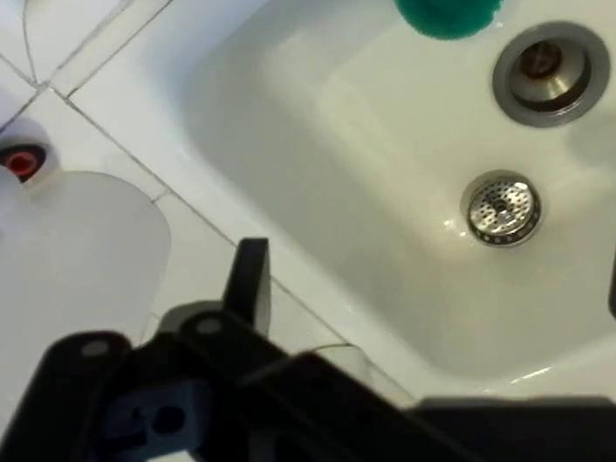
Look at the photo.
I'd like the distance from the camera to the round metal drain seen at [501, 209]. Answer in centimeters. That's 70.5 centimeters.
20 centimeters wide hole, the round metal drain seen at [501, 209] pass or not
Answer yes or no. Yes.
